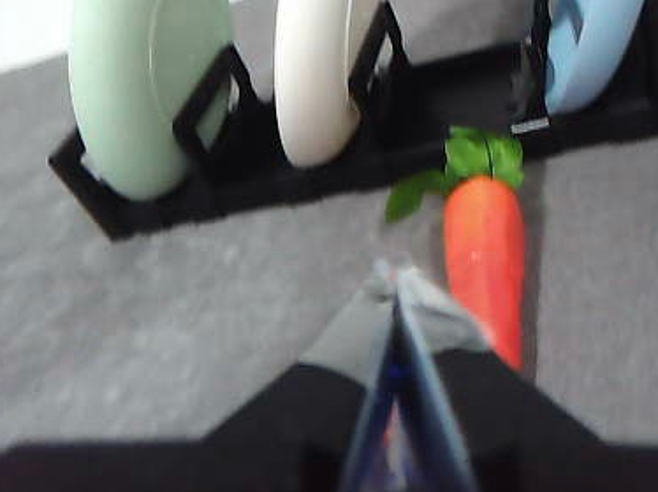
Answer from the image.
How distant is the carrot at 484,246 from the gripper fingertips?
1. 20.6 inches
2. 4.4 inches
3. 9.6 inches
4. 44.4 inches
3
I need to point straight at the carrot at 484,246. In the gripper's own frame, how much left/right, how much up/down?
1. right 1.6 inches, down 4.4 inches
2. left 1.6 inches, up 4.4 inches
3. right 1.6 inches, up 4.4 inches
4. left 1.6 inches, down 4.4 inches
1
